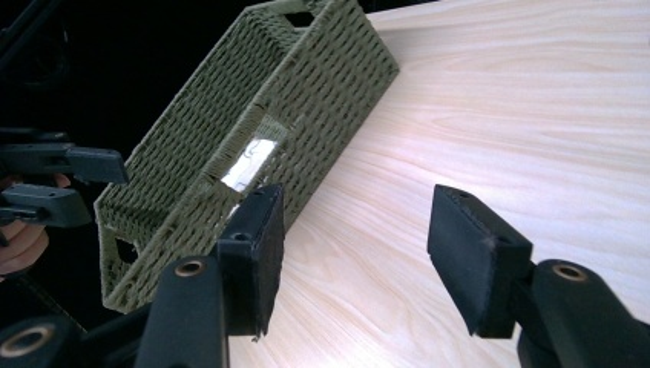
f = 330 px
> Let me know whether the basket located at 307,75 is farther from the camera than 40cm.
no
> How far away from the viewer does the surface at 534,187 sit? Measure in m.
0.24m
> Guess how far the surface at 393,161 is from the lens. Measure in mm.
335mm
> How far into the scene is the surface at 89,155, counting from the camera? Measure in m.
0.23m
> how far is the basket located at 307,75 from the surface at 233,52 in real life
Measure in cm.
25cm
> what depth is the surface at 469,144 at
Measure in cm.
29cm
